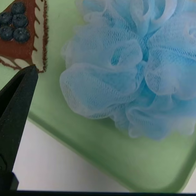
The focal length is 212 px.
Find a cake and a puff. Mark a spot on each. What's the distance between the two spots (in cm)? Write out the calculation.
Cake: at (16, 31), depth ≈ 21.0 cm
Puff: at (147, 56), depth ≈ 14.8 cm
Difference in the image plane ≈ 12.0 cm
Depth difference = 21.0 - 14.8 = 6.2 cm
Distance = sqrt(difference in the image plane^2 + depth difference^2) = sqrt(12.0^2 + 6.2^2) = 13.5 cm
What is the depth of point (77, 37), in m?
0.17
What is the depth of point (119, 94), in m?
0.15
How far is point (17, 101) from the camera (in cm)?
8.7
